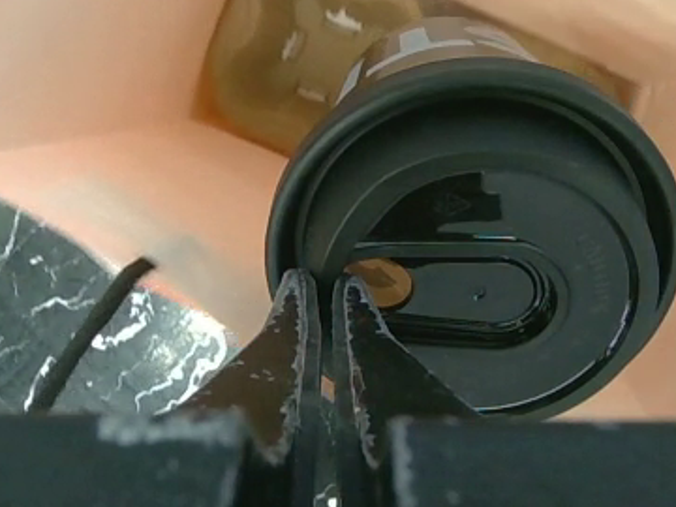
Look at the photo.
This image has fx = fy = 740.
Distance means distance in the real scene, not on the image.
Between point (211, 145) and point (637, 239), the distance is 243 mm.
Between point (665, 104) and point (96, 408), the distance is 382 mm.
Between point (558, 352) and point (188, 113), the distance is 272 mm.
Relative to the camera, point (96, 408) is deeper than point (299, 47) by 90 mm.
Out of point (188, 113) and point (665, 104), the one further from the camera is point (188, 113).
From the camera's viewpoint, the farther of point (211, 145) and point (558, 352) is point (211, 145).
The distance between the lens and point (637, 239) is 142 mm.
